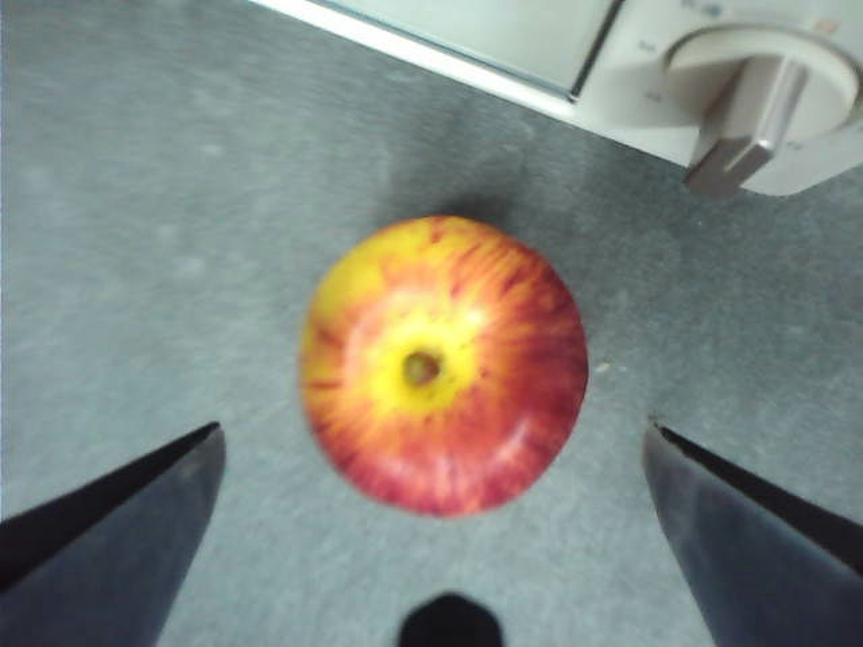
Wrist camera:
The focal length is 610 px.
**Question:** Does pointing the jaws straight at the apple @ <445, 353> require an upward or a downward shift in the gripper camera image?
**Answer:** up

